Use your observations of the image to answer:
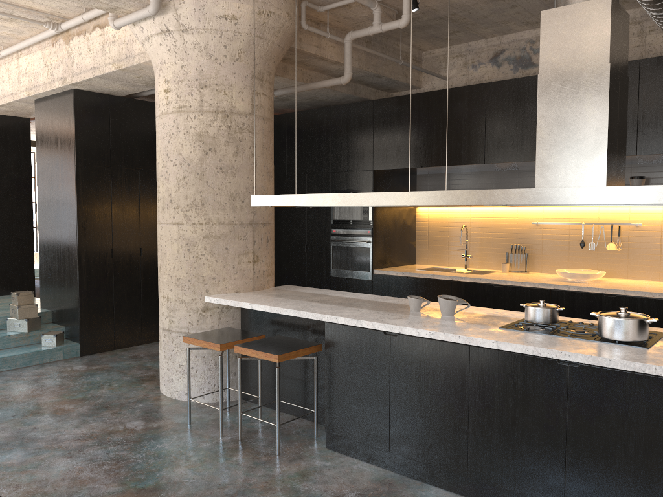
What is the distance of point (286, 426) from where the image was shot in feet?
14.5

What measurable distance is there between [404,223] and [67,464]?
16.4 ft

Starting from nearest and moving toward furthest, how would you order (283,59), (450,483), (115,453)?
1. (450,483)
2. (115,453)
3. (283,59)

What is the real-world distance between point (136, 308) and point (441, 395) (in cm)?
479

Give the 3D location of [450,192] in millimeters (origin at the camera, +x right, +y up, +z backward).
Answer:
(736, 345, -3537)

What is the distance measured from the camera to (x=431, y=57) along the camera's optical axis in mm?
7576

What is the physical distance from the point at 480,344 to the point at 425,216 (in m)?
4.63

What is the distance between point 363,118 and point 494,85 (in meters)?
1.71

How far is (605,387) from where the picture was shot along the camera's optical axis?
9.21 ft

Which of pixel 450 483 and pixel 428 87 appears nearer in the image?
pixel 450 483

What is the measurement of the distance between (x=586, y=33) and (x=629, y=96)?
248cm

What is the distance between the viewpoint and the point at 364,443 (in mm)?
3789

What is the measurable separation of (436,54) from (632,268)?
3599 mm

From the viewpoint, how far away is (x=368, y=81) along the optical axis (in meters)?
7.32

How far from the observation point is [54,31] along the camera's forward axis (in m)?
6.03

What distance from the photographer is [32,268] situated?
8510 millimetres

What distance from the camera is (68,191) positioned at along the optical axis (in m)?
6.55

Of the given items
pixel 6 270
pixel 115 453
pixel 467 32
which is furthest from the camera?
pixel 6 270

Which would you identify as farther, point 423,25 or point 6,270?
point 6,270

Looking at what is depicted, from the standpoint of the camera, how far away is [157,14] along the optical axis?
15.4 feet

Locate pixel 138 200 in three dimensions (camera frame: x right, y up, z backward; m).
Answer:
(-2.36, 0.59, -7.04)

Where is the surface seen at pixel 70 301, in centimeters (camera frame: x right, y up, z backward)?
(-301, -61, -664)

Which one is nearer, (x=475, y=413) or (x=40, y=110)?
(x=475, y=413)
